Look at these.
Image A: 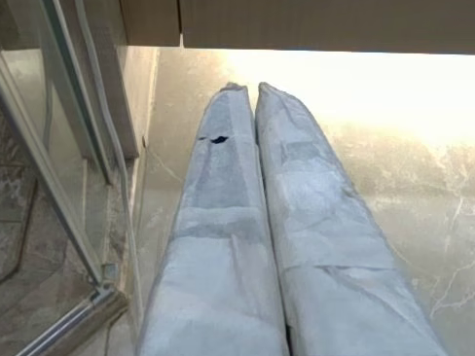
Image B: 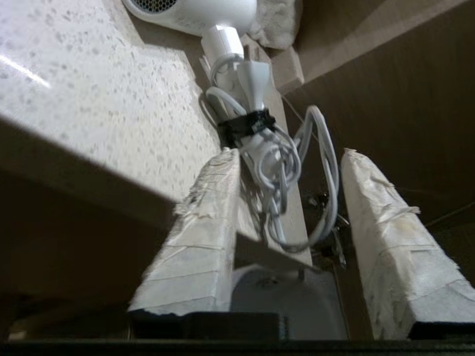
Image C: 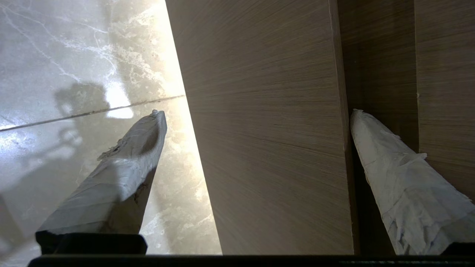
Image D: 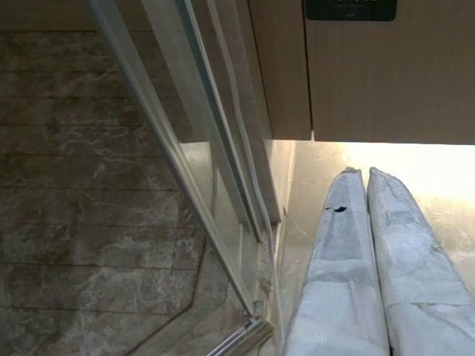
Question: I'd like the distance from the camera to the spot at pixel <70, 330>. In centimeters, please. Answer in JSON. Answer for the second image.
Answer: {"answer_cm": 56.8}

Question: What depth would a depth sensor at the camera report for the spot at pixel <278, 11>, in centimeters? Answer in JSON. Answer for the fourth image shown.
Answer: {"answer_cm": 52.8}

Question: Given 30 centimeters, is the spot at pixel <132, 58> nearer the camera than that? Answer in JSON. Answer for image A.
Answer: {"answer": false}

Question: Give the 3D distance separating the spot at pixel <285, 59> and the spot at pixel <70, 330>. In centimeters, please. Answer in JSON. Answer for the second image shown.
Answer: {"answer_cm": 57.5}

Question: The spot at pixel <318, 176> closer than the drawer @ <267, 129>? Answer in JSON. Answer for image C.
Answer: {"answer": true}

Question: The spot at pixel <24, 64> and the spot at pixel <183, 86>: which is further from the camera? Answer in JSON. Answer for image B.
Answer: {"answer": "spot at pixel <183, 86>"}

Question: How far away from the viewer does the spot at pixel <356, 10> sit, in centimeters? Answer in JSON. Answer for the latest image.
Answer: {"answer_cm": 50.6}

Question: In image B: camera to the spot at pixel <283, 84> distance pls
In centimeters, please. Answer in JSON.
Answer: {"answer_cm": 48.2}

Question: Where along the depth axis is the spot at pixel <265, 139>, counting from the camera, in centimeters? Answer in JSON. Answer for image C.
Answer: {"answer_cm": 18.4}

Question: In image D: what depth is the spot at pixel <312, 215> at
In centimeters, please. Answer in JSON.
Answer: {"answer_cm": 86.3}

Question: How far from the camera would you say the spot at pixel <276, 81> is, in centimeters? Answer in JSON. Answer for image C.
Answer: {"answer_cm": 15.4}

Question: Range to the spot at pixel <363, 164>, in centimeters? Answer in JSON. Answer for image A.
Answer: {"answer_cm": 87.0}

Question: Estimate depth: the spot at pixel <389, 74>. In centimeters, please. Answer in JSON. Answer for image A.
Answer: {"answer_cm": 94.1}

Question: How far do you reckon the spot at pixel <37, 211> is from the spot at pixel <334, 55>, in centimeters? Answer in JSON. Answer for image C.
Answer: {"answer_cm": 56.6}

